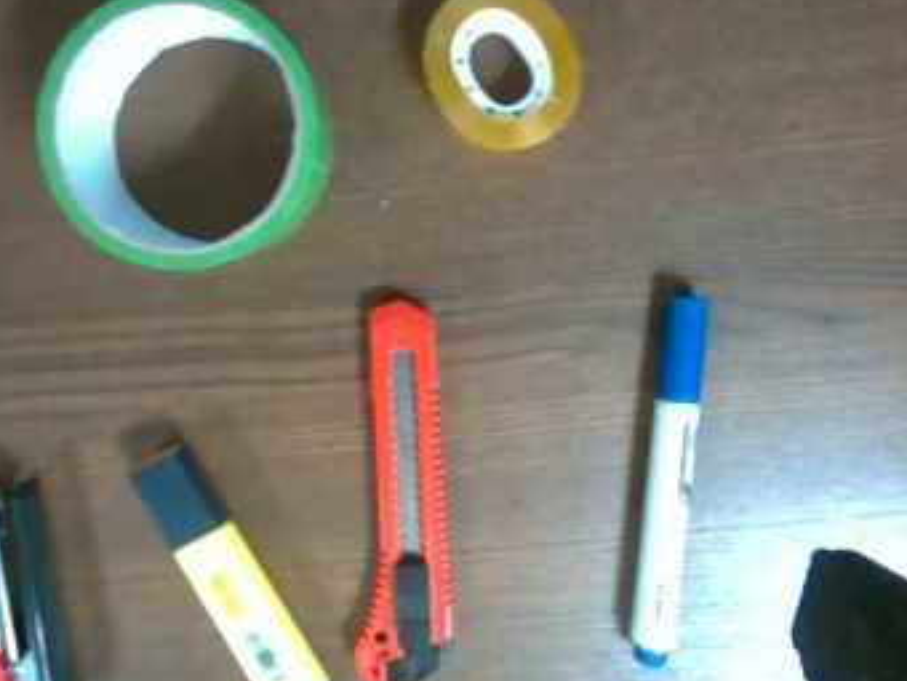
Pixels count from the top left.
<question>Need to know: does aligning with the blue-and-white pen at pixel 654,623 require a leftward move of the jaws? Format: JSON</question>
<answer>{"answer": false}</answer>
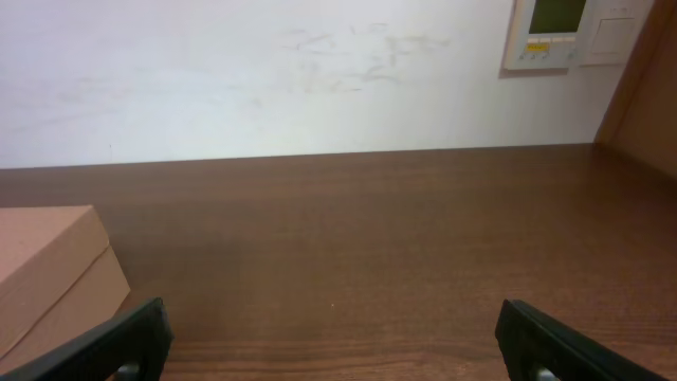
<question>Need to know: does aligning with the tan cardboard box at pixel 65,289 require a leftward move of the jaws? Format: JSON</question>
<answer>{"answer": true}</answer>
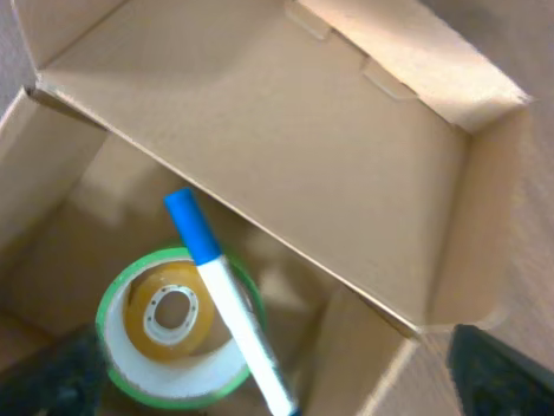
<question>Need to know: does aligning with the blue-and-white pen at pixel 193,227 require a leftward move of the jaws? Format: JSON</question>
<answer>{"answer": true}</answer>
